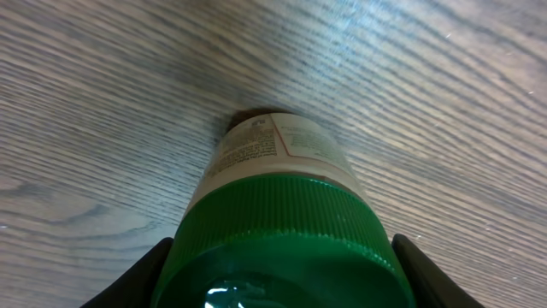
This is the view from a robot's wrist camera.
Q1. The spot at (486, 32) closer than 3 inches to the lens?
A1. no

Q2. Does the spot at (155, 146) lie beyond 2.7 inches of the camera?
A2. yes

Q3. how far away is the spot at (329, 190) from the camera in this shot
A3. about 2.9 inches

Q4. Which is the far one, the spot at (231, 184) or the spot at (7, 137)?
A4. the spot at (7, 137)

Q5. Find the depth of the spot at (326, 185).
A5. about 3.0 inches

